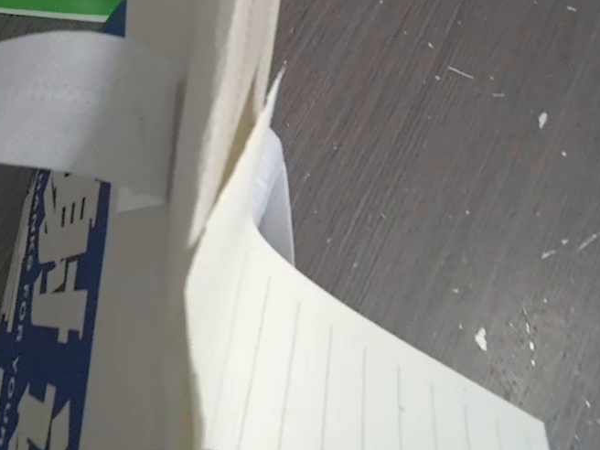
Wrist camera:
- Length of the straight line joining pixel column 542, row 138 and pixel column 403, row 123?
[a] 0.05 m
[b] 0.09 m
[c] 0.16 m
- [b] 0.09 m
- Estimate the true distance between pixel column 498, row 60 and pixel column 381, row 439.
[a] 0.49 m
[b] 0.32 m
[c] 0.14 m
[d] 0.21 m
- [b] 0.32 m
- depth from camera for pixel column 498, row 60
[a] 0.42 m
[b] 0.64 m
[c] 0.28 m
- [a] 0.42 m
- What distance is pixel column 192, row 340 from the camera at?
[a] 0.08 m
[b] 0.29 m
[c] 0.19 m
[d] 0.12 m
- [a] 0.08 m
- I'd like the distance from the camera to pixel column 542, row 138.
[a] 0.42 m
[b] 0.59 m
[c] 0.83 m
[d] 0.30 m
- [a] 0.42 m
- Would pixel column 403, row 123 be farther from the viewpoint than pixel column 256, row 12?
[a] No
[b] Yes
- [b] Yes
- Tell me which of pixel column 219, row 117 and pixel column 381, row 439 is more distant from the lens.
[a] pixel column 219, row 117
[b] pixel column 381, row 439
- [b] pixel column 381, row 439
